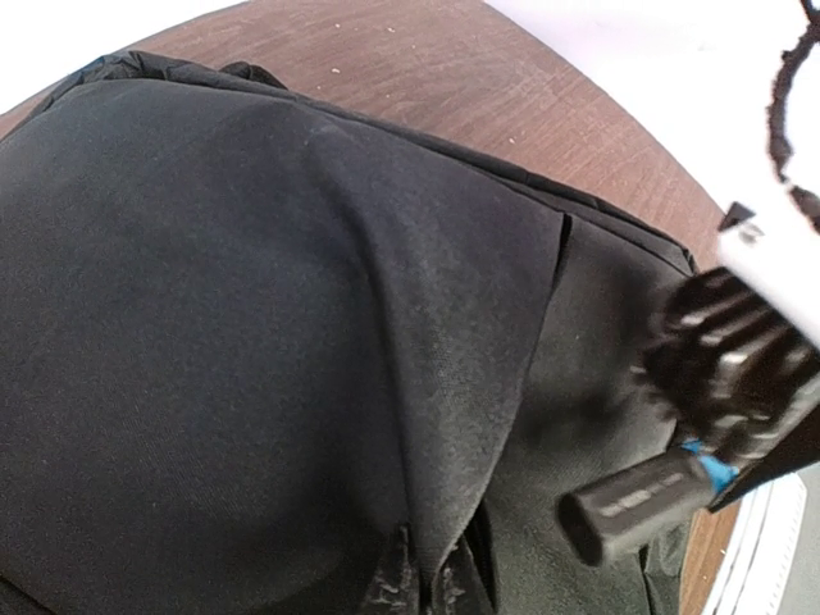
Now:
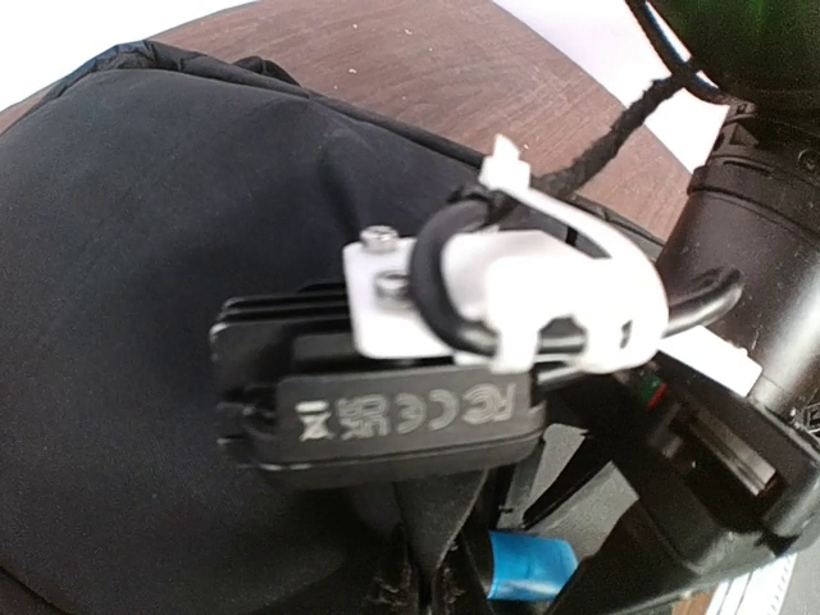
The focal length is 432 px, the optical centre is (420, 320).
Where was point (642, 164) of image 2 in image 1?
[630, 155]
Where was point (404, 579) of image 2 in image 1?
on the gripper
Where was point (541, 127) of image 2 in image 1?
[526, 121]
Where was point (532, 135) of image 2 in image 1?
[517, 129]
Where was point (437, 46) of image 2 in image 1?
[420, 43]
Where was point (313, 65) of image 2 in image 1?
[296, 67]
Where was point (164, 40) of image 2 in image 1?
[149, 48]
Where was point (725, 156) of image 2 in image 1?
moved
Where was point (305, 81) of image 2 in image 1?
[289, 82]
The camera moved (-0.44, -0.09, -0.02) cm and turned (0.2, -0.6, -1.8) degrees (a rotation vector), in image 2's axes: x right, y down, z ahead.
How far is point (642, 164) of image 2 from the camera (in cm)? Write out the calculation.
In image 1: (630, 155)
Lens distortion: too large to triangulate
Estimated depth ~ 43.4 cm
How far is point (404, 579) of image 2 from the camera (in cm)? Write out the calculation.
In image 1: it moves with the camera, so can't triangulate
Estimated depth ~ 6.9 cm
